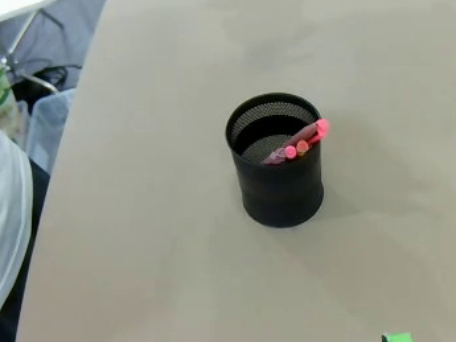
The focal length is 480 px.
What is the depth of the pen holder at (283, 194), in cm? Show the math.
Real span ≈ 12.3 cm
Opposite edges: (271, 94), (278, 226)
Span in the image = sqrt((278 - 271)^2 + (226 - 94)^2) = 132 px
Depth = focal length * real span / span in the image = 480 * 12.3 / 132 = 44.7 cm
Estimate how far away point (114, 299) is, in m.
0.45
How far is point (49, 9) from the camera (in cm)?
262.6
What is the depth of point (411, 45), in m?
0.57
